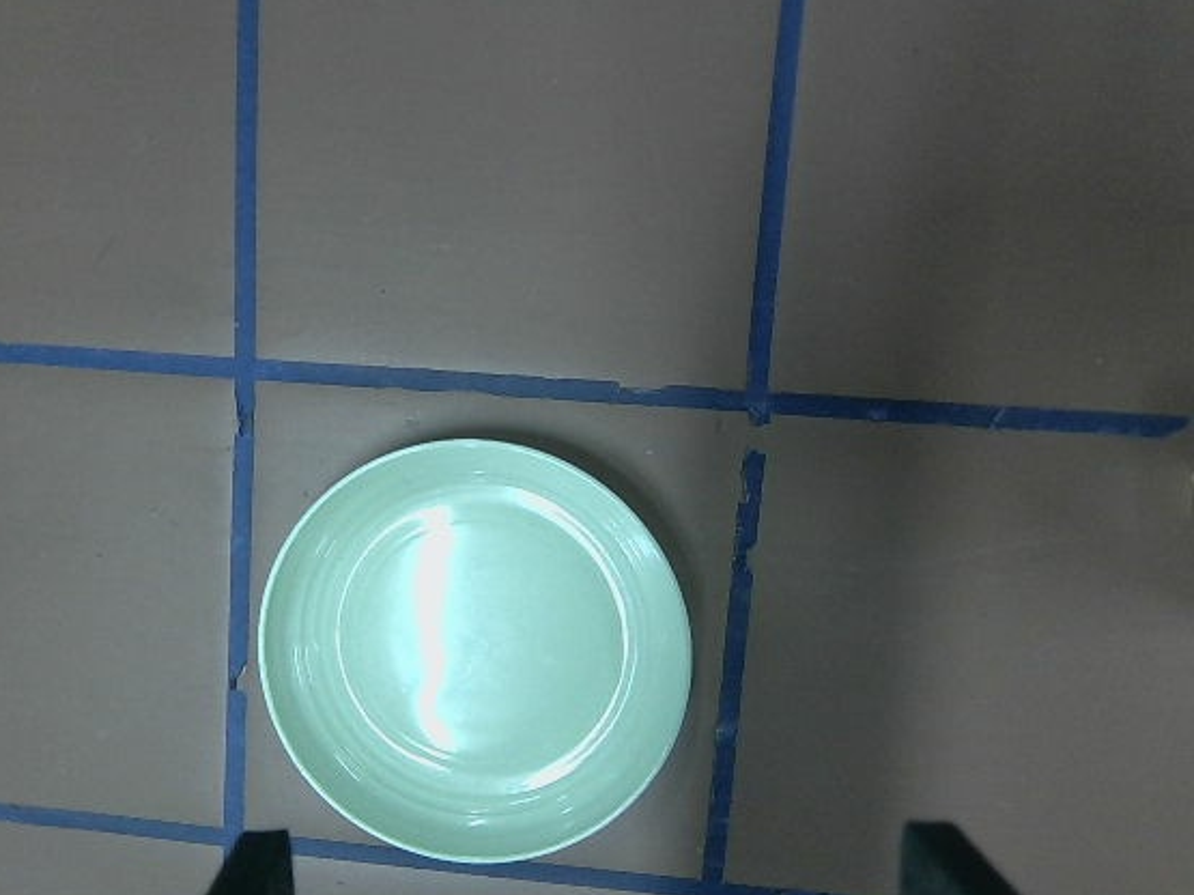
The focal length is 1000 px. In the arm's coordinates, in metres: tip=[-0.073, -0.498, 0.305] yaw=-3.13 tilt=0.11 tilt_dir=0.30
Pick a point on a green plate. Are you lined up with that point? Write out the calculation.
Green plate: at (474, 648)
Spot straight below the gripper: (606, 525)
Offset right in the image ≈ -0.064 m
Offset up in the image ≈ -0.061 m
Image right, in the arm's axes = (cos(yaw), sin(yaw)) = (cos(-3.13), sin(-3.13)) = (-1.000, -0.012)
Image up, in the arm's axes = (-sin(yaw), cos(yaw)) = (0.012, -1.000)
Move = offset right × image right + offset up × image up = -0.064 × (-1.000, -0.012) + (-0.061) × (0.012, -1.000) = (0.063, 0.062) m
Target = tip + move = (-0.073, -0.498) + (0.063, 0.062) = (-0.010, -0.436) m
Length of the move = √(0.063² + 0.062²) = 0.088 m
Lined up (within 0.02 m)? 0.088 ≥ 0.02, so no
